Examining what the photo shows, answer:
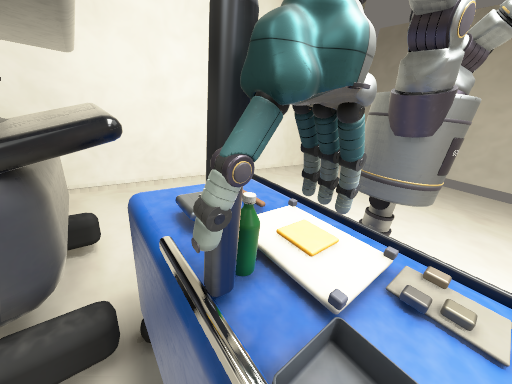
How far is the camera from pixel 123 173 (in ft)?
8.735

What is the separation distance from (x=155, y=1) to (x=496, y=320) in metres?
3.376

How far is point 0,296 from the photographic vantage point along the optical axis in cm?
57.5

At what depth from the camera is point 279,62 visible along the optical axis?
0.174 metres

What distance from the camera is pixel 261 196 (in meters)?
0.870

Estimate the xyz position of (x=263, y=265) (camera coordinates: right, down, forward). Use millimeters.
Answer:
(17, 171, 482)

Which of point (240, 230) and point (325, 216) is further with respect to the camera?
point (325, 216)

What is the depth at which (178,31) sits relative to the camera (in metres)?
2.499

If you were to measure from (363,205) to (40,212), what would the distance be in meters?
3.147

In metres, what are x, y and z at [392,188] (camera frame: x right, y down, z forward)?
(0.540, -0.014, 0.821)

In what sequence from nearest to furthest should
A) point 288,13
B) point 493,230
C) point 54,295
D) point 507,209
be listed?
point 288,13 → point 54,295 → point 493,230 → point 507,209

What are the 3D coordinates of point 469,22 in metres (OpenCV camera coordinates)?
(0.601, -0.477, 0.584)

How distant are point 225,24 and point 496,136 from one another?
6.853m

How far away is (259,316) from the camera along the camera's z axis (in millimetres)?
361

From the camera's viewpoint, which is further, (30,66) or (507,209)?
(507,209)

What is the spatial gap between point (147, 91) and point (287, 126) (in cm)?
256.9

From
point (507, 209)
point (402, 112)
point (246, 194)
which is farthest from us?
point (507, 209)

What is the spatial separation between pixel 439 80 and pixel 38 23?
125.8 centimetres

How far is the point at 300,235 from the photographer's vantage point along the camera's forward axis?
1.732ft

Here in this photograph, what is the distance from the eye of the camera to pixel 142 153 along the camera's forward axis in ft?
8.918

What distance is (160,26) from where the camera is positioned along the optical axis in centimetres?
237.7

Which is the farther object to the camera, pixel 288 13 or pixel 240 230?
pixel 240 230

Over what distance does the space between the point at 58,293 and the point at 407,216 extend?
11.386ft
